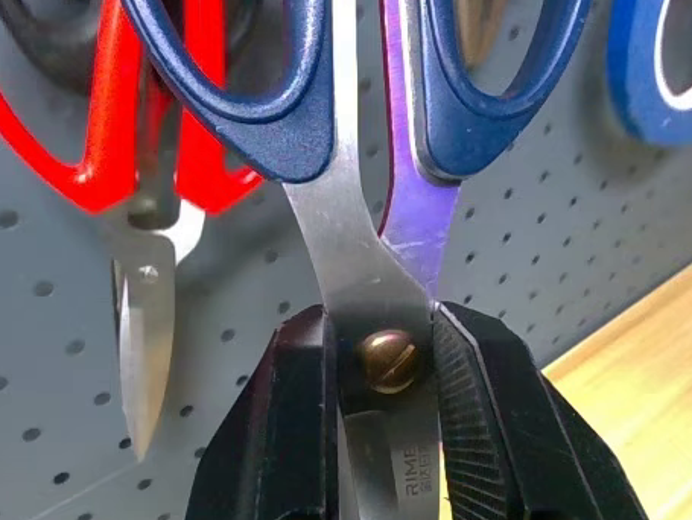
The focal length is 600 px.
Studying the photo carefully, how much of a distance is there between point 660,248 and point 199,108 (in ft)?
1.320

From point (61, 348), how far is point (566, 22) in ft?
0.579

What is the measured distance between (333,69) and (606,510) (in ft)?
0.207

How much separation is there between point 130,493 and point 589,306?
292mm

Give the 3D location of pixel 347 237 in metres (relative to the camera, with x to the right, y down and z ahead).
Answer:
(0.000, -0.003, 0.090)

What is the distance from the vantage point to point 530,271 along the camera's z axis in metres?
0.335

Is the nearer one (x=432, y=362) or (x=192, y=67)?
(x=192, y=67)

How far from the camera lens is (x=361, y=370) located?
96 mm

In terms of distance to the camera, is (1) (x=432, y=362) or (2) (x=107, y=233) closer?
(1) (x=432, y=362)

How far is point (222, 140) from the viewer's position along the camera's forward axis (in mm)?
80

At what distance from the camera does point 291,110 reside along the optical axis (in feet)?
0.263

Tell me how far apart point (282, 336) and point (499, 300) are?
0.262m

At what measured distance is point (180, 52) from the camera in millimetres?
76

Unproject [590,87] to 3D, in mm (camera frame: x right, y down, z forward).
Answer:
(115, -81, 285)

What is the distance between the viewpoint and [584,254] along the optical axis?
35.7cm

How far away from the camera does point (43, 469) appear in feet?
0.704

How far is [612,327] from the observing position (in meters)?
0.365

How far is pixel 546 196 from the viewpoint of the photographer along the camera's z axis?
1.012 ft

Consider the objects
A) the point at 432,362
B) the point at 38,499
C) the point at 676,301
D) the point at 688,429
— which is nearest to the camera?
the point at 432,362

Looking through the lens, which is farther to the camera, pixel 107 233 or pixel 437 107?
pixel 107 233

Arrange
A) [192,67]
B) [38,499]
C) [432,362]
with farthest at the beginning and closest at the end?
[38,499], [432,362], [192,67]

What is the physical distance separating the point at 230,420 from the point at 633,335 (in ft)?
1.116

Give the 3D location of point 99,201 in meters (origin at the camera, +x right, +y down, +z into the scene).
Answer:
(-0.057, -0.014, 0.138)
